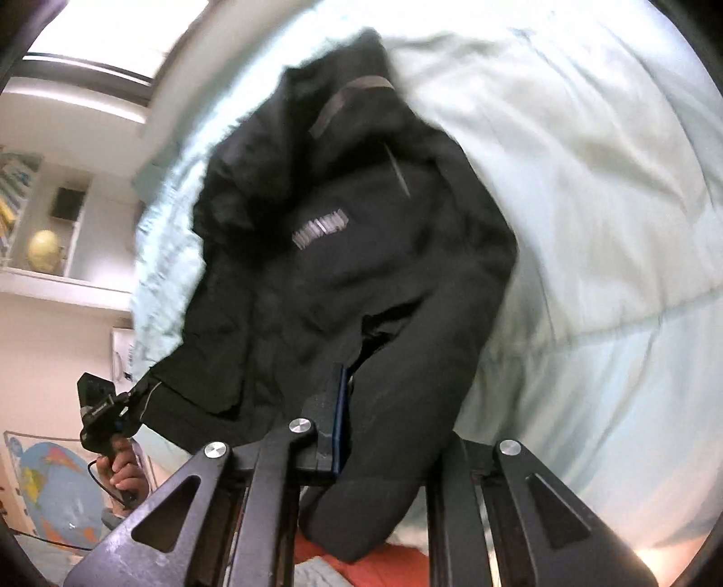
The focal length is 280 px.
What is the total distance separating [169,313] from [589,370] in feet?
2.60

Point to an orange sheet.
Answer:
(398,560)

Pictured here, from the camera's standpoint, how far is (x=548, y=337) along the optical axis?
0.549 ft

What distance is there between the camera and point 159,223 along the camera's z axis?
0.80 meters

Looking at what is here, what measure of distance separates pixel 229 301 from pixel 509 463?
1.420ft

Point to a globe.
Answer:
[43,251]

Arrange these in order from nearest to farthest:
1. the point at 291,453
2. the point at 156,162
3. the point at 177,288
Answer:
the point at 291,453 < the point at 177,288 < the point at 156,162

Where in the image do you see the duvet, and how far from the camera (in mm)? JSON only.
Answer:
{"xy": [588, 226], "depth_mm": 151}

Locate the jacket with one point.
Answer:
(344,253)

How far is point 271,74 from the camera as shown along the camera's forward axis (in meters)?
0.46

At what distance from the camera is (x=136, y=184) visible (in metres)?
0.96

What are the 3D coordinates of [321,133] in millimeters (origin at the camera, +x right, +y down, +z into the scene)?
(-48, -203, 295)

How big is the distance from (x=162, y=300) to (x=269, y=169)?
575 mm

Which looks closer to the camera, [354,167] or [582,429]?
[582,429]

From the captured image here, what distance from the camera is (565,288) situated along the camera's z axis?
16.3 centimetres

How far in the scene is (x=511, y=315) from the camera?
185mm

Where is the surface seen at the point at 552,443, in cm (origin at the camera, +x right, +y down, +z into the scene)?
(14.0, 10.5, 14.8)

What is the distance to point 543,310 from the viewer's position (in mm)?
171

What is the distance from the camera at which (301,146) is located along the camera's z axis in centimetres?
31.3

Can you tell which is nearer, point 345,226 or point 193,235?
point 345,226

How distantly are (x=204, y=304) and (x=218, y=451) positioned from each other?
45.4cm
